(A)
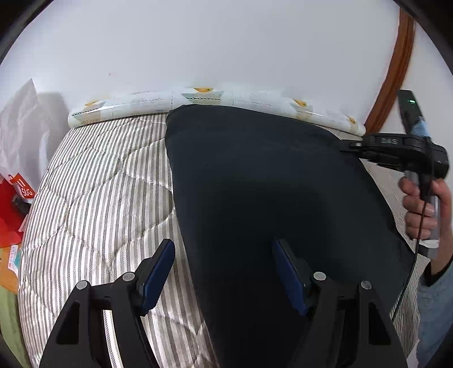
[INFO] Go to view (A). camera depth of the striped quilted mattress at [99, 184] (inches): 7.5
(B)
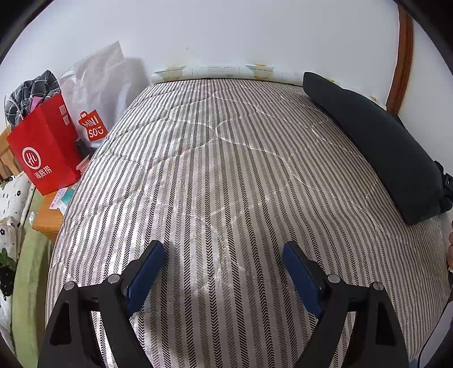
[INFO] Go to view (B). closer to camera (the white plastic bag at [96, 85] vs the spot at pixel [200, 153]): spot at pixel [200, 153]
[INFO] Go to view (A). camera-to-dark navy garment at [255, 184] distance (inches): 6.1
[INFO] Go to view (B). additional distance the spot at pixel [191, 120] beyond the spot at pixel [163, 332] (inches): 6.1
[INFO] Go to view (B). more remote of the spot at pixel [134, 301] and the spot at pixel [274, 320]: spot at pixel [274, 320]
